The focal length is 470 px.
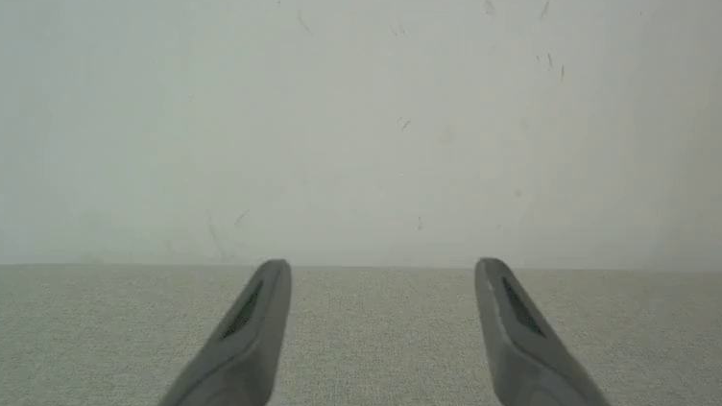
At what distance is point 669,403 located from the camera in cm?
29.0

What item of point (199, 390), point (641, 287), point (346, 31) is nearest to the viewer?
point (199, 390)

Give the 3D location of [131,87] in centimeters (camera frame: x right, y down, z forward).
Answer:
(-26.2, -13.2, 56.3)

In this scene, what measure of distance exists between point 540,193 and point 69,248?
2.029 feet

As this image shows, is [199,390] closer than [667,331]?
Yes

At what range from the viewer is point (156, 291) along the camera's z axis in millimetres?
438

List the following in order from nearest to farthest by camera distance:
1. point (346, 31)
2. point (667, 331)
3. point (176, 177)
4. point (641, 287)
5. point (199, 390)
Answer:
point (199, 390), point (667, 331), point (641, 287), point (346, 31), point (176, 177)

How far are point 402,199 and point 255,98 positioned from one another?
21.6cm

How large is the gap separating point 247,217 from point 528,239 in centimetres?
37.4

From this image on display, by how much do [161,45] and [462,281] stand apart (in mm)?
415

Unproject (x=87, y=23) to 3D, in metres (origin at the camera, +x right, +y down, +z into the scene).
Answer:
(-0.296, -0.195, 0.535)

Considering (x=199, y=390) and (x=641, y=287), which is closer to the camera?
(x=199, y=390)

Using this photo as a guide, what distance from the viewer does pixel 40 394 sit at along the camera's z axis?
30.8 centimetres

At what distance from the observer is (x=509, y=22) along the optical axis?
525mm

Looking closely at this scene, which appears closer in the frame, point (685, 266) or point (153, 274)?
point (153, 274)

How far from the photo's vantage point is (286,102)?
56.5 centimetres

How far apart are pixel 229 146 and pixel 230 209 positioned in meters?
0.09

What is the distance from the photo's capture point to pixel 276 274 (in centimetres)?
10.0

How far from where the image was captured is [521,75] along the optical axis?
0.55 m

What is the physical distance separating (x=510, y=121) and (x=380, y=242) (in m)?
0.23

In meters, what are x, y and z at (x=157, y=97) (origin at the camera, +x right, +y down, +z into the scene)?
(-0.233, -0.122, 0.567)

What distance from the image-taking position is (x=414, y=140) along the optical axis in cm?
58.0

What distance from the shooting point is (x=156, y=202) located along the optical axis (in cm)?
61.9
